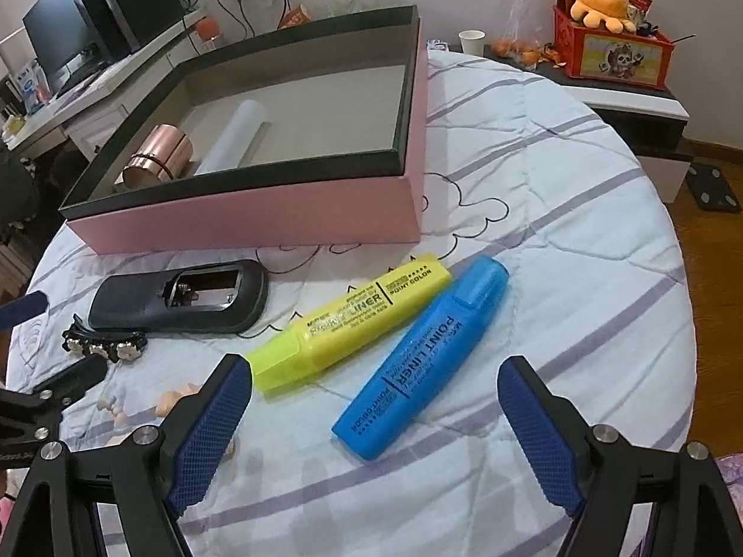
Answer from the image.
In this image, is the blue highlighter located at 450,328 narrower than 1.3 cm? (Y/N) N
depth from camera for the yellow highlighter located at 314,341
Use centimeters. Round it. 16 cm
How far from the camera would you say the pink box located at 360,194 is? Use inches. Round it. 7 in
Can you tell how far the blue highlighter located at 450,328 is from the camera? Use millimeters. 147 mm
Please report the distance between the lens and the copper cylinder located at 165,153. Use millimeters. 250 mm
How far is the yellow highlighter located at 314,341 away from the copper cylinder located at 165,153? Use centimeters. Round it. 21 cm
